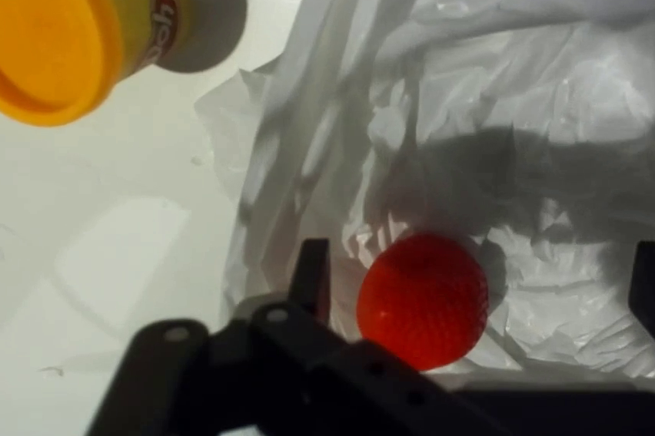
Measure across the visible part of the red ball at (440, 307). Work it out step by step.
Real span ≈ 4.2 cm
Edge pixels: (371, 266), (483, 332)
Span in pixels = √((483 − 371)² + (332 − 266)²) = 130 px
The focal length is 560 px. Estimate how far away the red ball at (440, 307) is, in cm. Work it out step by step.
Depth = focal length × real span / span in pixels = 560 × 4.2 / 130 = 18.1 cm
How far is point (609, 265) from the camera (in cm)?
18.7
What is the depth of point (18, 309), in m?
0.28
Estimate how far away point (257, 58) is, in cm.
19.1
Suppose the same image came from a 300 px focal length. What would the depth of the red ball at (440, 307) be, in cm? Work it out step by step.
Depth = focal length × real span / span in pixels = 300 × 4.2 / 130 = 9.7 cm
